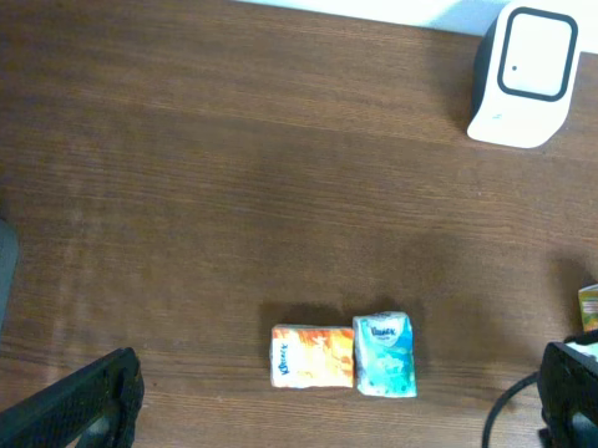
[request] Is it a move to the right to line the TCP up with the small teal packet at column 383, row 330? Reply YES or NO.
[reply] YES
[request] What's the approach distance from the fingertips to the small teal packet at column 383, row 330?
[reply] 22.0 cm
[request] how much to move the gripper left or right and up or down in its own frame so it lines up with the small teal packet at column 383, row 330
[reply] right: 3.5 cm, down: 17.8 cm
